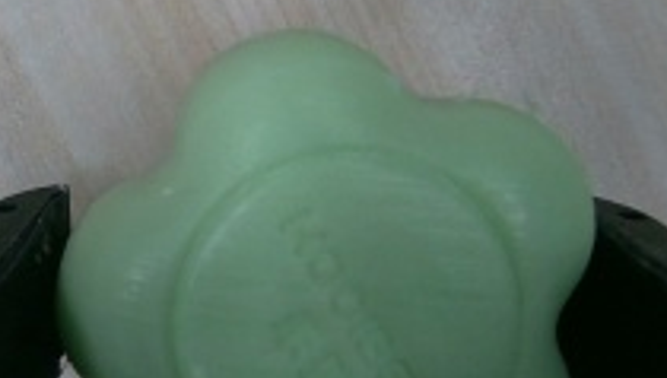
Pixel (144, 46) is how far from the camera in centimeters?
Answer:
10.3 centimetres.
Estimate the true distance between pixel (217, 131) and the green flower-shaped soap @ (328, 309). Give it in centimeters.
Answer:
2.1 centimetres.
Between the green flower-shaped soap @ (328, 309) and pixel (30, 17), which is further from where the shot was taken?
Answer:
Pixel (30, 17).
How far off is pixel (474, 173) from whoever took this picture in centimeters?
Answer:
7.2 centimetres.
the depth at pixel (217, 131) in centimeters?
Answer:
6.9 centimetres.
